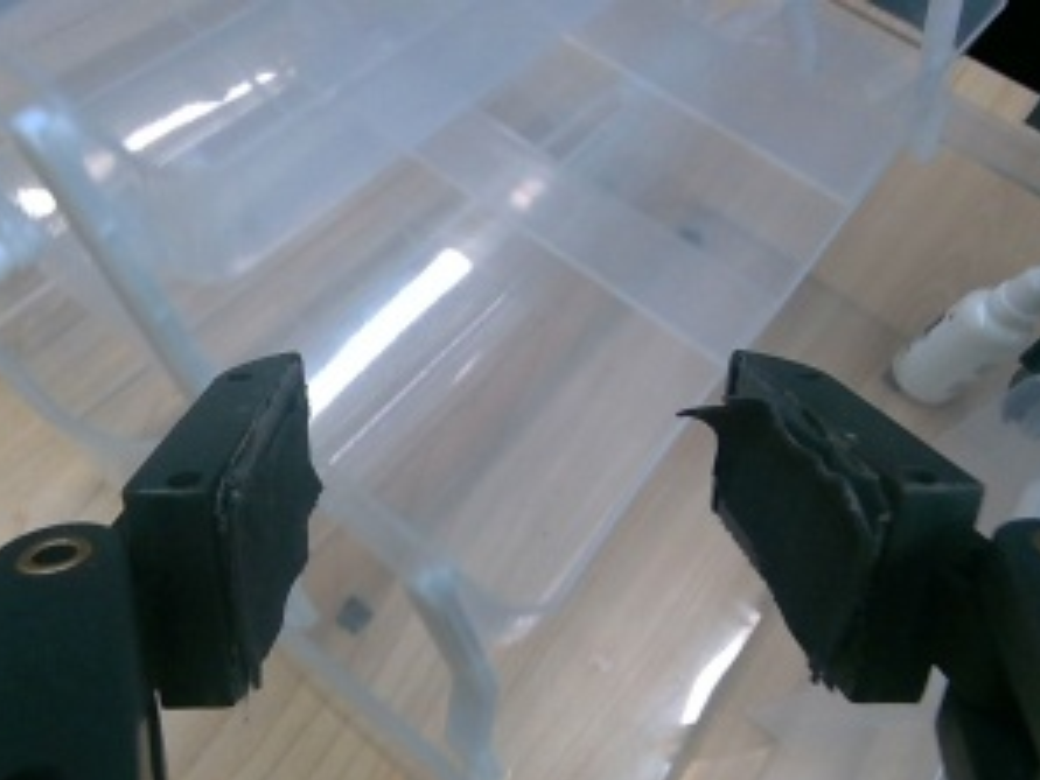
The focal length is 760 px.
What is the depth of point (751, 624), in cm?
29.4
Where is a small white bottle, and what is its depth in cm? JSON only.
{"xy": [978, 334], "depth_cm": 31.4}
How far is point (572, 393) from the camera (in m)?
0.33
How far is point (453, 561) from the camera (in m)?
0.29
